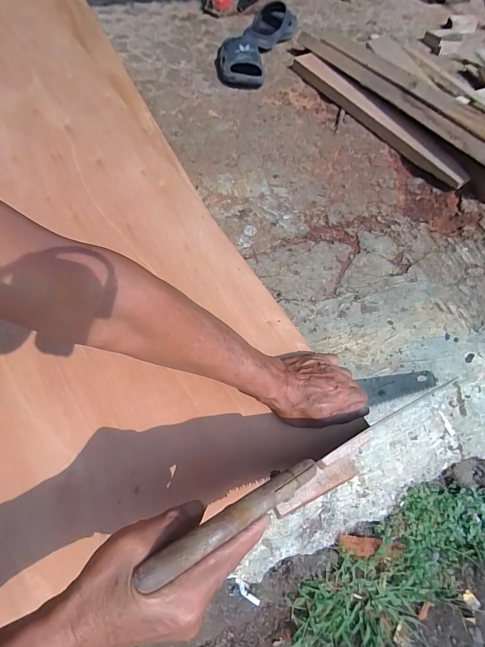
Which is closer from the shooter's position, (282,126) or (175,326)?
(175,326)

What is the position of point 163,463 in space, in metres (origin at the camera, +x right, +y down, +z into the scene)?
(-0.097, 0.174, 0.406)

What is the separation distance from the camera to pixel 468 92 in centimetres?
109.9

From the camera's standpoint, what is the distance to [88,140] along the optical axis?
0.77 meters

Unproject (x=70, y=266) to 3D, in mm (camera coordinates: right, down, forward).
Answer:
(-119, -37, 245)

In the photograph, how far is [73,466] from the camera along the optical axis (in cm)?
40.2

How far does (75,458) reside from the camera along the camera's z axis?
1.338 ft

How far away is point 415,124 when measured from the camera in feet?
2.99

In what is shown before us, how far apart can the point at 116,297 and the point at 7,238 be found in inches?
3.04

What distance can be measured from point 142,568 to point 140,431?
0.762 ft

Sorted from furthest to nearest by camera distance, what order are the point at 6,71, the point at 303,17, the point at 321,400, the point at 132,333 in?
the point at 303,17 > the point at 6,71 > the point at 321,400 > the point at 132,333

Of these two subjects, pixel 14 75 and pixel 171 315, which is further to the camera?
pixel 14 75

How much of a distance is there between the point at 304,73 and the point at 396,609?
1339 mm

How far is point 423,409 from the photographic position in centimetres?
54.0

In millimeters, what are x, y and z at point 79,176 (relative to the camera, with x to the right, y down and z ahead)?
(-316, -276, 704)

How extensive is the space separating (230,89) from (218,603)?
1.22 m

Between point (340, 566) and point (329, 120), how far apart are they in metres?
1.08

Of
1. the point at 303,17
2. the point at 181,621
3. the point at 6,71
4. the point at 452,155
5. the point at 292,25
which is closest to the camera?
the point at 181,621

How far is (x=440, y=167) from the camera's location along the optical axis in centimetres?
88.1

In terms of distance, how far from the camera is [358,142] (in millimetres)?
955

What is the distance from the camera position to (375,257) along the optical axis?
71.9cm

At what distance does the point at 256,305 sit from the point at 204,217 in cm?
21.2
